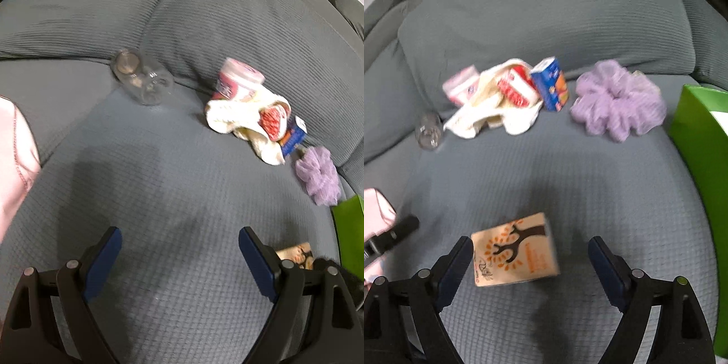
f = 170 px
[request] Say the depth of the grey couch seat near x=589, y=179. Measure in centimetres.
[reply] 16.9cm
[request] How much further from the lens than the tree near x=516, y=252 is the pink-lidded jar near x=461, y=84? Measure in centimetres.
[reply] 8.7cm
[request] Would you say the white cloth near x=491, y=112 sits under 10cm away from the camera? Write 1 for yes and 0 for no.
[reply] 0
